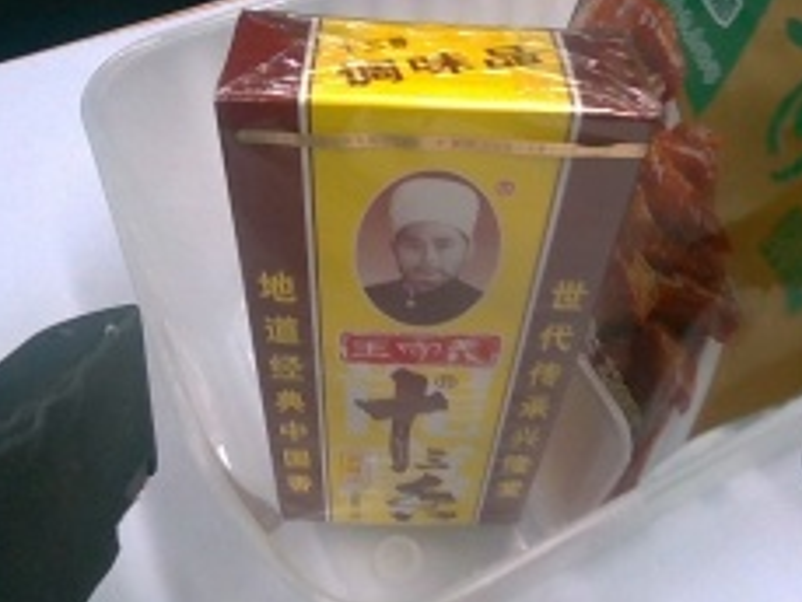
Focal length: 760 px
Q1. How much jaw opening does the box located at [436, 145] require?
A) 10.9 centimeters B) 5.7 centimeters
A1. B)

